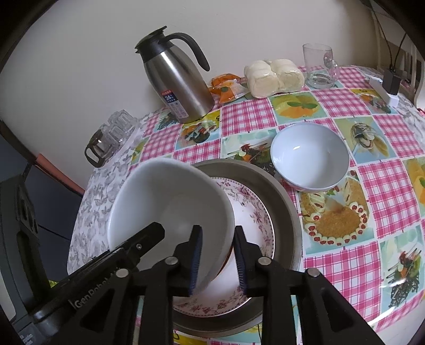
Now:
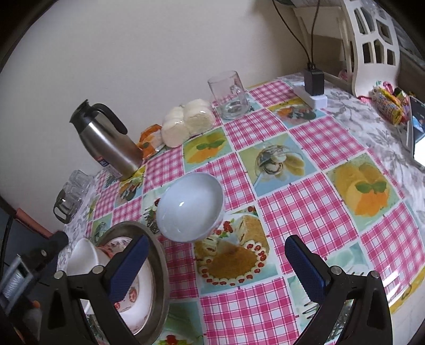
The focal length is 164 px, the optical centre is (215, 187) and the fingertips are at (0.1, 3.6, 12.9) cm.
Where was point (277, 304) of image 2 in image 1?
[372, 267]
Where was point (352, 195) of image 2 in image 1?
[417, 186]
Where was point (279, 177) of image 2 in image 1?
[371, 152]
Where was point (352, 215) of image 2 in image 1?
[418, 201]
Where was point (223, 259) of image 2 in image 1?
[331, 217]
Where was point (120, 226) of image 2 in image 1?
[210, 164]
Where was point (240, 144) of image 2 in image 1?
[334, 113]
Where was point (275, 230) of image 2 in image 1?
[372, 197]
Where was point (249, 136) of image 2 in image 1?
[341, 108]
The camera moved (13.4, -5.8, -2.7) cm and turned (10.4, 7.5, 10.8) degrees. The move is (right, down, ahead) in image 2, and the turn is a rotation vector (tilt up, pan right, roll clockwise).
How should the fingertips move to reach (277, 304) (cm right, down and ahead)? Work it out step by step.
Match in image 1: (372, 267)
Lens distortion: too large to triangulate
Depth by eye ≈ 15.6 cm
Right of the camera ≈ 7.9 cm
Down from the camera ≈ 14.9 cm
From the fingertips = (right, down, depth) - fingertips = (7.9, 14.9, 15.6) - (0.1, 3.6, 12.9) = (7.8, 11.3, 2.7) cm
Would the fingertips close on that exact spot? no
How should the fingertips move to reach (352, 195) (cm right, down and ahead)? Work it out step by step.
Match in image 1: (417, 186)
Lens distortion: too large to triangulate
Depth by eye ≈ 18.6 cm
Right of the camera ≈ 21.1 cm
Down from the camera ≈ 1.3 cm
From the fingertips = (right, down, depth) - fingertips = (21.1, 1.3, 18.6) - (0.1, 3.6, 12.9) = (21.0, -2.3, 5.7) cm
Would the fingertips close on that exact spot? no
